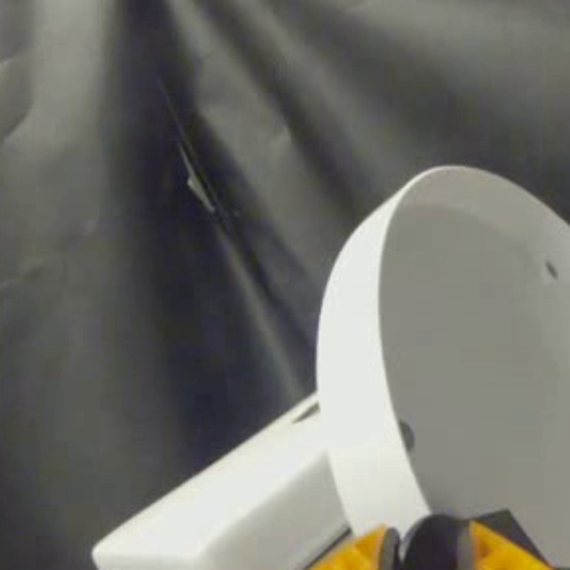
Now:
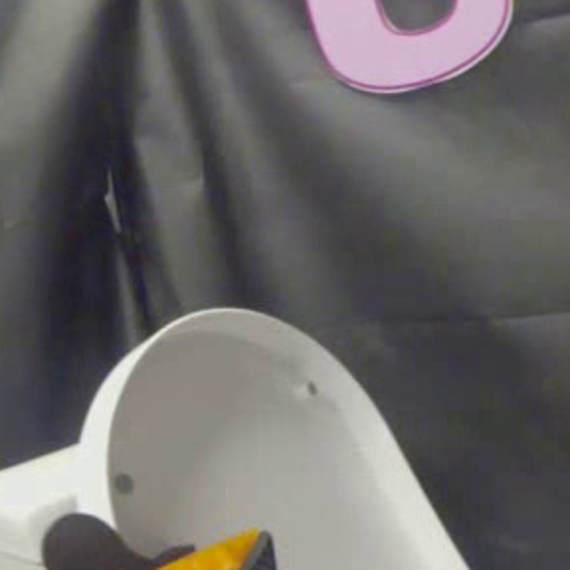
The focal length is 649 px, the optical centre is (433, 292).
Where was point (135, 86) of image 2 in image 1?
[182, 58]
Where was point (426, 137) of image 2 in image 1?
[517, 20]
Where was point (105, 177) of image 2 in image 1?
[180, 160]
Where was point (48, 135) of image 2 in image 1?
[102, 126]
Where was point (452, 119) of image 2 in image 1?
out of view
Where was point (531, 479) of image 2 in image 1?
out of view
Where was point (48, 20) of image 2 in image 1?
[62, 15]
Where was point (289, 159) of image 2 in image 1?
[377, 84]
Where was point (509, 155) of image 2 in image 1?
out of view
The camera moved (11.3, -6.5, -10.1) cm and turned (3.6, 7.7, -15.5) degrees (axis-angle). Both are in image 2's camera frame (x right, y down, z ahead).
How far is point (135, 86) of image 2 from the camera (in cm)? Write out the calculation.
In image 1: (182, 58)
Lens distortion: too large to triangulate
Depth ≈ 96.4 cm
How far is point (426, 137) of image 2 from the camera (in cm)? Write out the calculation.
In image 1: (517, 20)
Lens distortion: too large to triangulate
Depth ≈ 86.5 cm
